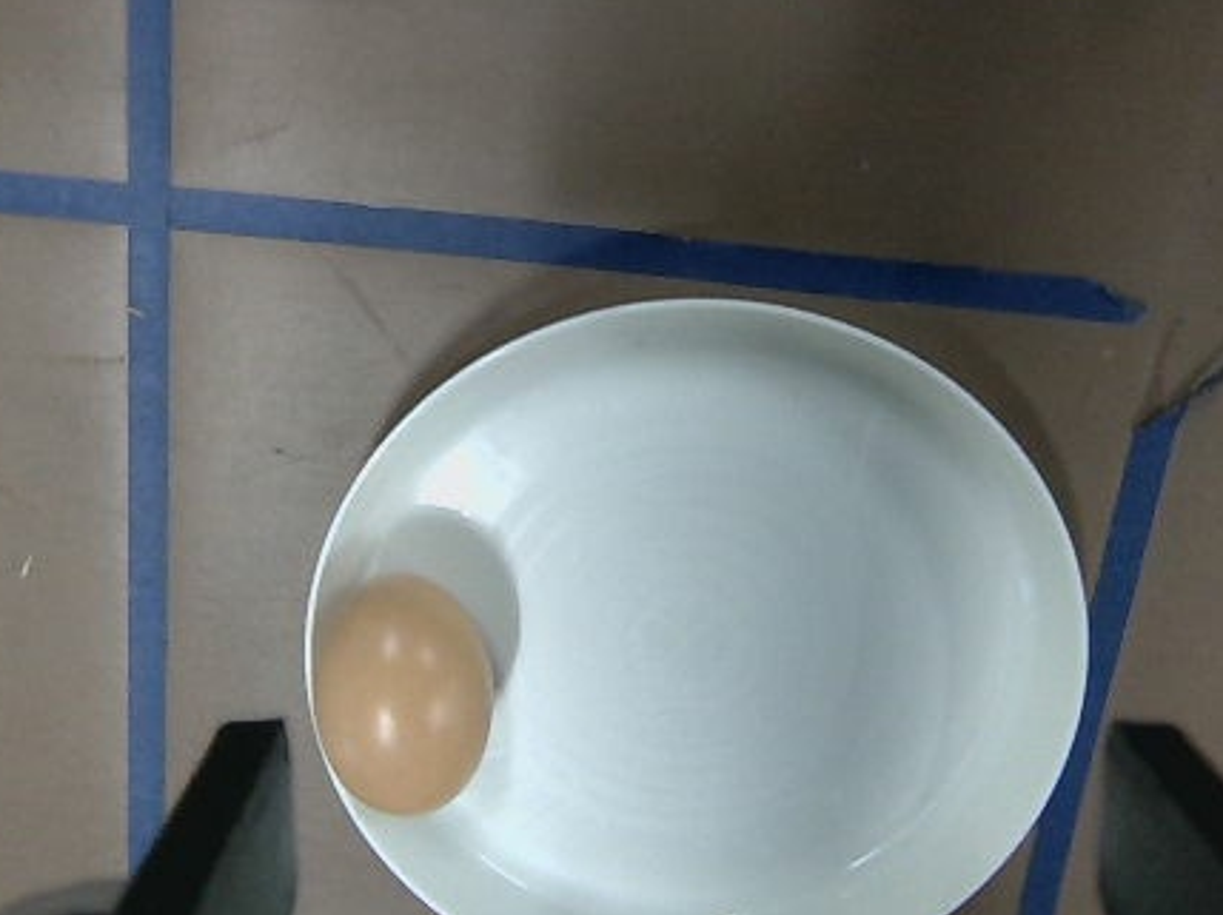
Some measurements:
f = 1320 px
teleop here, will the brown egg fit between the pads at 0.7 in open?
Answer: no
